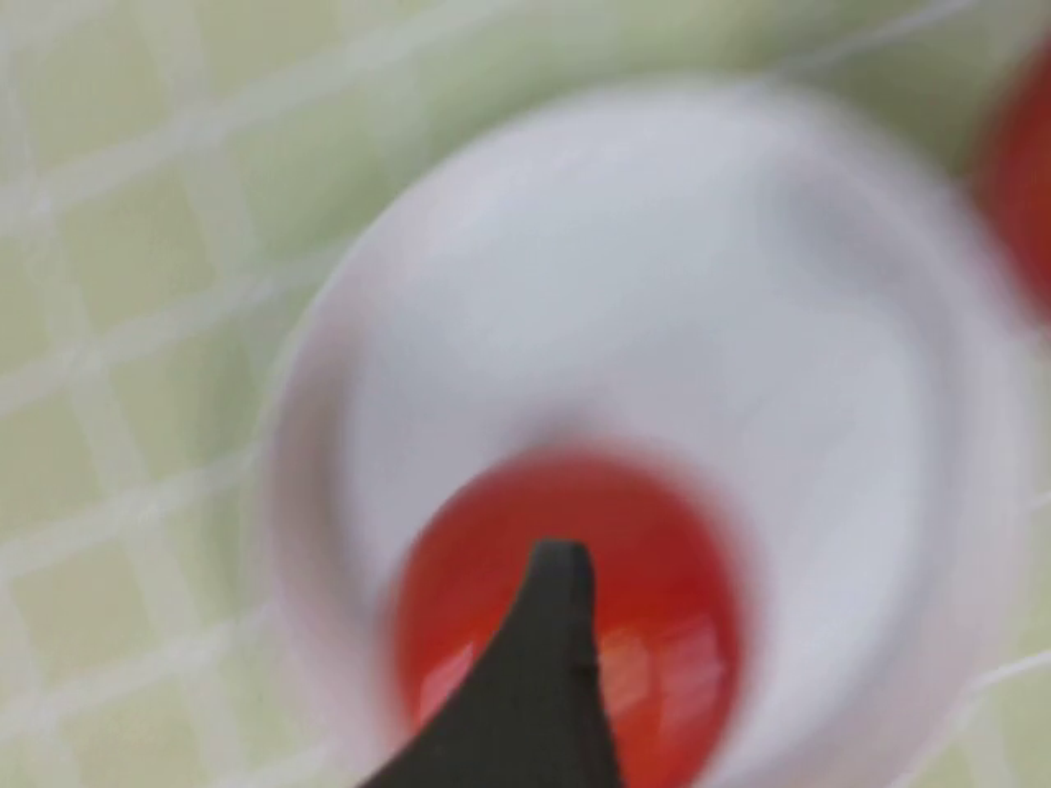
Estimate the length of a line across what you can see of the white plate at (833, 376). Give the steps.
Physical size ≈ 17.9 cm
Opposite edges: (276, 421), (1026, 444)
Size in the image = sqrt((1026 - 276)^2 + (444 - 421)^2) = 750 px
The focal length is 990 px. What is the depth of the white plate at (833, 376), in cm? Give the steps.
Distance = focal length * physical size / size in the image = 990 * 17.9 / 750 = 23.6 cm
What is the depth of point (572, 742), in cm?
7.0
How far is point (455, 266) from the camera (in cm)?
25.0
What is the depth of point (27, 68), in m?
0.258
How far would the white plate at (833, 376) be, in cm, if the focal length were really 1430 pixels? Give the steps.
Distance = focal length * physical size / size in the image = 1430 * 17.9 / 750 = 34.1 cm
